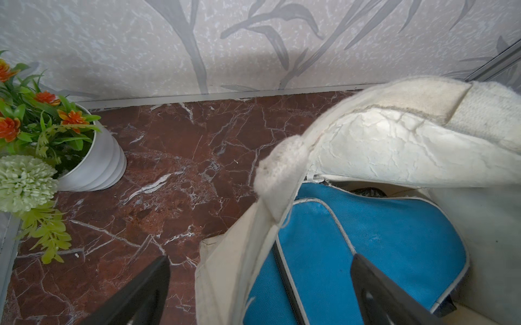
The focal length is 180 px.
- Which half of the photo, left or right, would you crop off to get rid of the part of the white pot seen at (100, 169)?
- left
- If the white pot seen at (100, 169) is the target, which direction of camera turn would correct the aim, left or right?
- left
